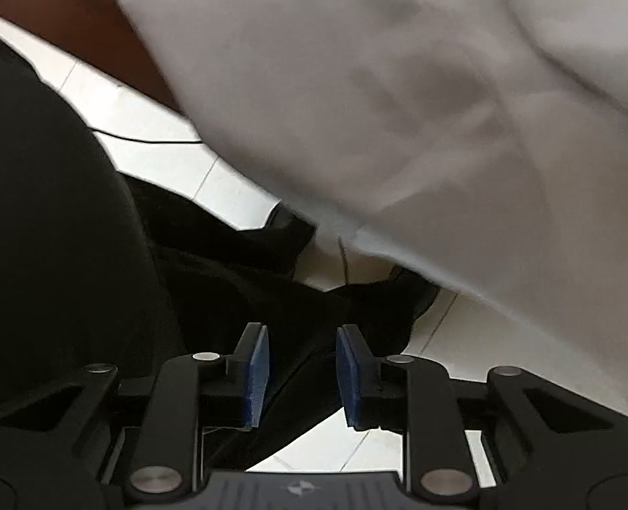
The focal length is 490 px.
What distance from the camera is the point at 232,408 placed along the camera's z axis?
0.093m

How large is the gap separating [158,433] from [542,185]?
0.629 ft

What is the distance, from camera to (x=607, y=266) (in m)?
0.194

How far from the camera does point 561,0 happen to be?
187mm

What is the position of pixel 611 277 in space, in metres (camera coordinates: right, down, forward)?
(0.135, 0.013, 0.193)

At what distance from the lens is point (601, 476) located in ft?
0.182

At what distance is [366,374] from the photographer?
10.2cm

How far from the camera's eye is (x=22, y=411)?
0.238 feet

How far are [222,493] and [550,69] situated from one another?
218mm

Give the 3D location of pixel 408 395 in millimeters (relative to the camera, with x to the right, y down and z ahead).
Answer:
(17, 26, 85)

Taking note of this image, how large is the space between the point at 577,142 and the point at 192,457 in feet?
0.667

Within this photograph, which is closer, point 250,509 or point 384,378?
point 250,509

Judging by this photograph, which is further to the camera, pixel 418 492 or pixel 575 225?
pixel 575 225

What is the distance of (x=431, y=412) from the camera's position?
0.078m

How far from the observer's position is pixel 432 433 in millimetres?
72

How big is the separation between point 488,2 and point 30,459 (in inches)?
9.60

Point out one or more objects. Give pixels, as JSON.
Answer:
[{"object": "tiled floor", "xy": [183, 179]}, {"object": "shirt", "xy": [449, 32]}]
